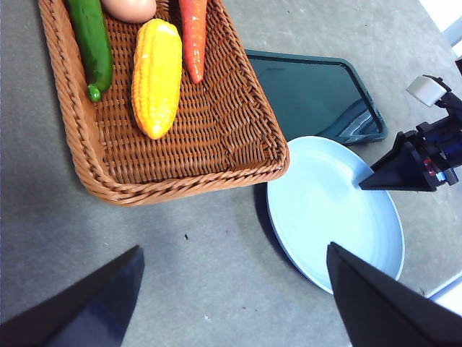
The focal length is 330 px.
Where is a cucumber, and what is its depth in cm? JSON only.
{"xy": [92, 45], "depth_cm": 31.4}
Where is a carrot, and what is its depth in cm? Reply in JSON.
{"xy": [193, 37], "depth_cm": 37.5}
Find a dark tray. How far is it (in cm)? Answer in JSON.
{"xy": [310, 95], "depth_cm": 50.4}
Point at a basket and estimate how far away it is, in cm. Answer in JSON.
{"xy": [245, 138], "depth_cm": 35.3}
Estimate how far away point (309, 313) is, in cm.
33.6
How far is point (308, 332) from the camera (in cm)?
32.6
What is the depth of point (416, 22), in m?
0.887
